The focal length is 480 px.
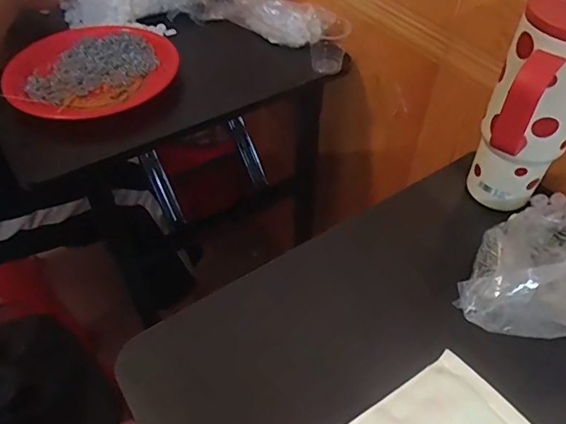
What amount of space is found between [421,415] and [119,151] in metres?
0.47

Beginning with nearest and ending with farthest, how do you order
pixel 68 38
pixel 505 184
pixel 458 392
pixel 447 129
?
1. pixel 458 392
2. pixel 505 184
3. pixel 447 129
4. pixel 68 38

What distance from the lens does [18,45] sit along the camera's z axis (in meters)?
0.74

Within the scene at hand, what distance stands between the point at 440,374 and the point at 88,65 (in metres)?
0.67

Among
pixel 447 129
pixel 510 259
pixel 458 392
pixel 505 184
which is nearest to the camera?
pixel 458 392

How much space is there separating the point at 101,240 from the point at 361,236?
67.8 centimetres

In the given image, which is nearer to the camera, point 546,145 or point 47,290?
point 546,145

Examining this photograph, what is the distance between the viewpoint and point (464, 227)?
557mm

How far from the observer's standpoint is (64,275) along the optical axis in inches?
41.46

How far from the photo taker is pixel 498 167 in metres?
0.51

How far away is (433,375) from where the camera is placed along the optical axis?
0.40m

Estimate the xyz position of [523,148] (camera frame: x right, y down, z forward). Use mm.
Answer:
(235, -62, 463)

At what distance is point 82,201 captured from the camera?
0.91m

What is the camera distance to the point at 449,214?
0.55m

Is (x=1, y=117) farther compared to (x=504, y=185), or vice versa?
(x=1, y=117)

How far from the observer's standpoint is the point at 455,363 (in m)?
0.41

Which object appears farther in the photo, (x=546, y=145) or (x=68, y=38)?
(x=68, y=38)

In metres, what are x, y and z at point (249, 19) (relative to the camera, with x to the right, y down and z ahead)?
(-0.056, -0.329, 0.823)

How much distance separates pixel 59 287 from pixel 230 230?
43.8 cm

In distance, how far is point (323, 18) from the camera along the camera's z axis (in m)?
0.79

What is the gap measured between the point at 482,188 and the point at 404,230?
3.88 inches

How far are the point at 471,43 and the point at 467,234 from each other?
228mm

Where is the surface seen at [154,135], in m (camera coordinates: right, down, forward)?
(-0.176, -0.106, 0.671)
